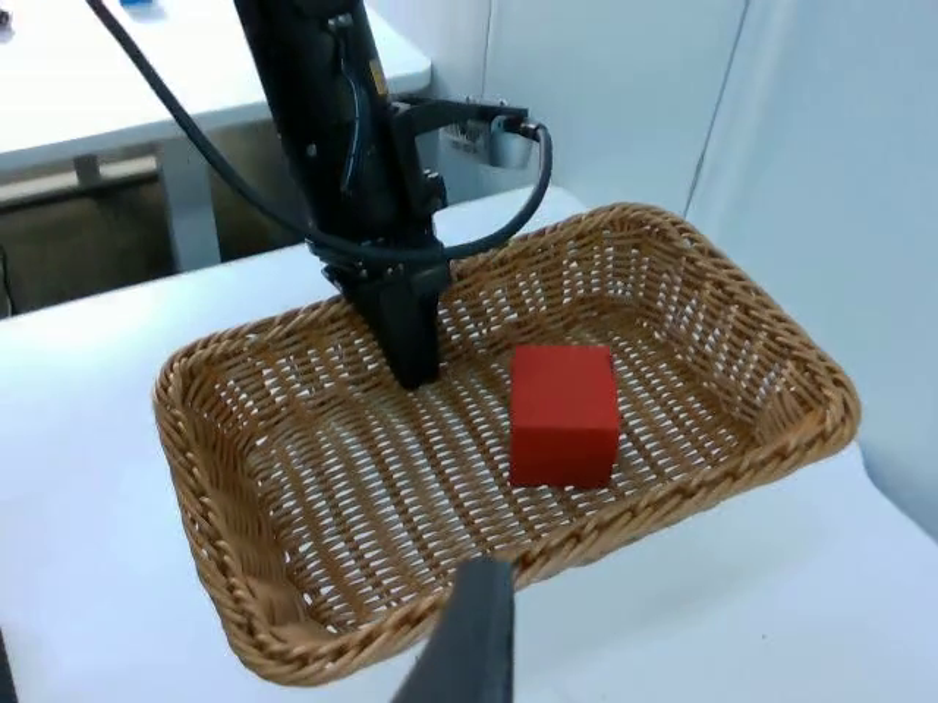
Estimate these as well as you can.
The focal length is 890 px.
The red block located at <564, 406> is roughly 5cm across.
